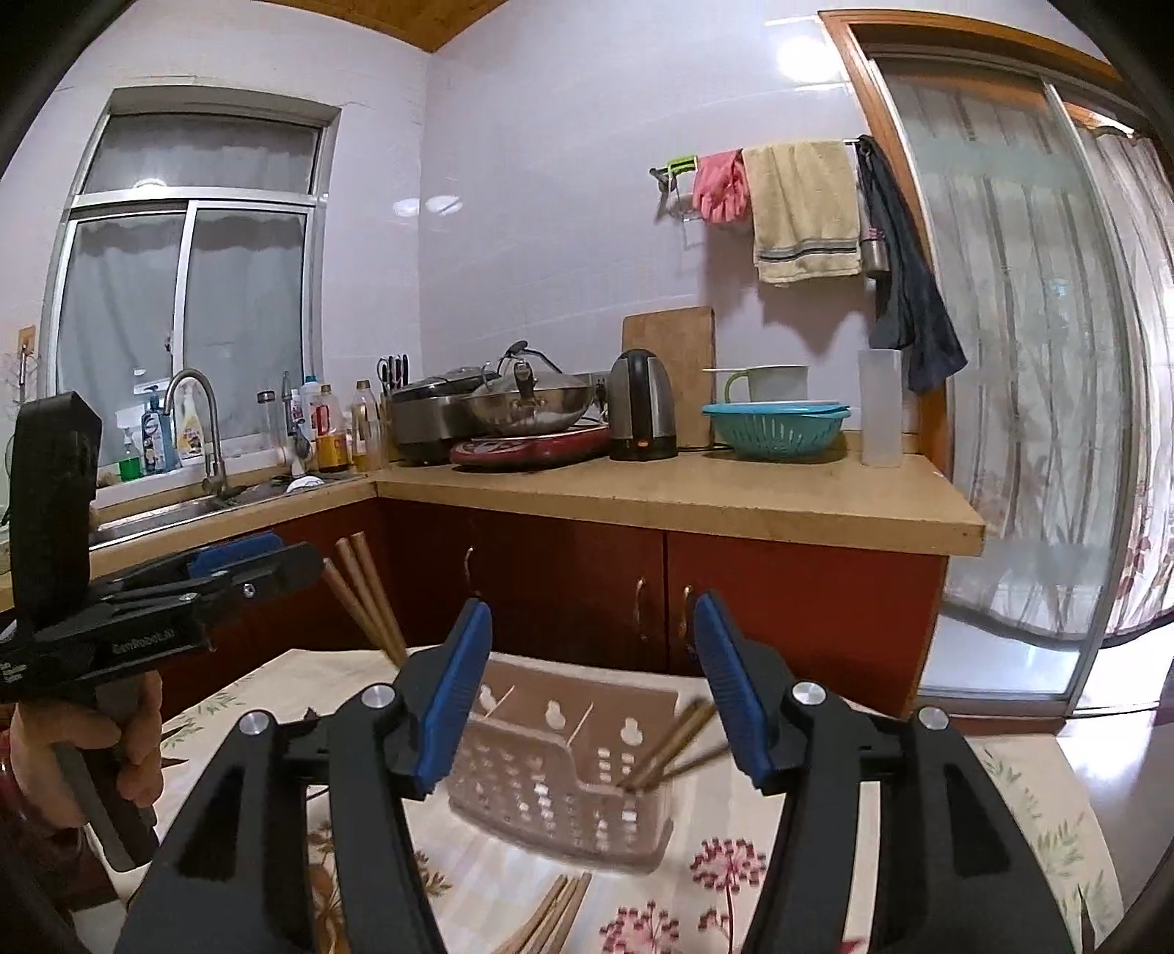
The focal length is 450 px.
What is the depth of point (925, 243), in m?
0.665
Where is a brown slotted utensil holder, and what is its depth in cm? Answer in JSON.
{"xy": [548, 750], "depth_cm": 22.6}
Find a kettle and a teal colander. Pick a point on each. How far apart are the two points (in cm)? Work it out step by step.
Kettle: at (642, 415), depth ~ 89.2 cm
Teal colander: at (789, 428), depth ~ 74.4 cm
Gap in the image plane ~ 25.4 cm
Depth gap = 89.2 - 74.4 = 14.8 cm
Straight-line distance = sqrt(gap in the image plane**2 + depth gap**2) = sqrt(25.4**2 + 14.8**2) = 29.4 cm
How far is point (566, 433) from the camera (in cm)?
95.9
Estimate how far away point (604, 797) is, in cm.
22.6
